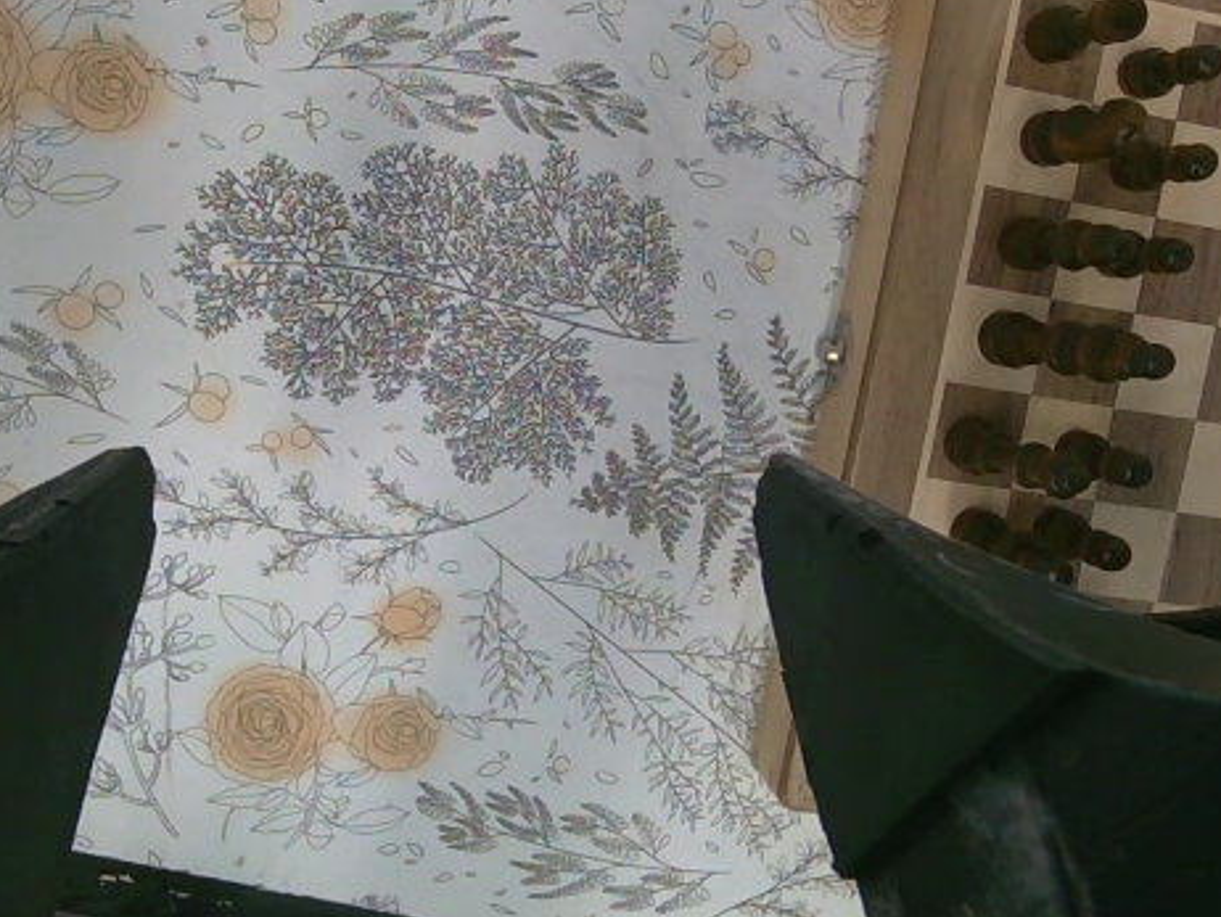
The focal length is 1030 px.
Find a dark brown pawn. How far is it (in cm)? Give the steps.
Pixel: (1066, 136)
Edges: (1020, 144), (1142, 123)
Size in pixels = √((1142 - 1020)² + (144 - 123)²) = 124 px
Real size ≈ 3.4 cm
Distance from the camera = focal length · real size / size in pixels = 1030 · 3.4 / 124 = 28.2 cm
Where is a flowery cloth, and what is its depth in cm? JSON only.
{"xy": [318, 96], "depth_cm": 30.9}
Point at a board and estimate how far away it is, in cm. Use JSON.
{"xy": [1211, 527], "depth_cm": 33.6}
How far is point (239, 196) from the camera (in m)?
0.309
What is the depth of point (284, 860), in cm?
33.2
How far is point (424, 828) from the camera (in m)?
0.337
